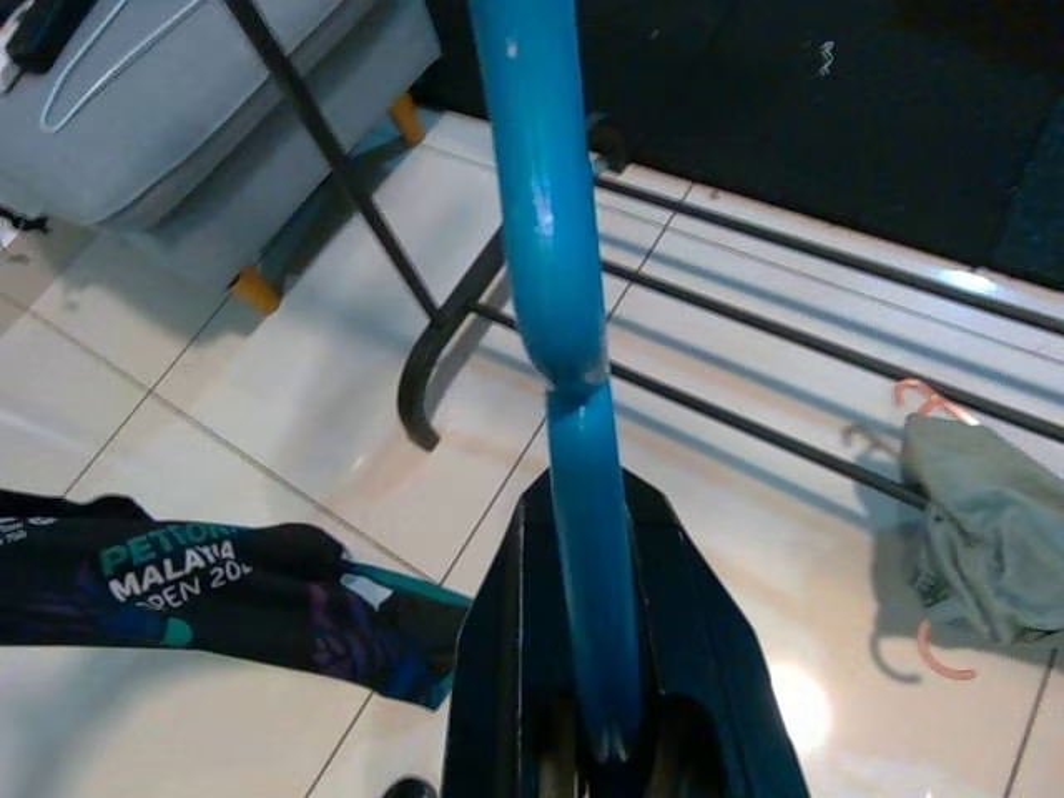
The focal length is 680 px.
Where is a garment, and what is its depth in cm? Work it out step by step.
Pixel: (991, 549)
Edges: (982, 426), (982, 634)
Size in pixels = 634 − 426 = 208 px
Actual size ≈ 17.4 cm
Depth = focal length × actual size / size in pixels = 680 × 17.4 / 208 = 56.9 cm
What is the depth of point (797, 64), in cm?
92.9
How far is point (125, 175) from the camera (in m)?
0.698
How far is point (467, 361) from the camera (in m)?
0.922
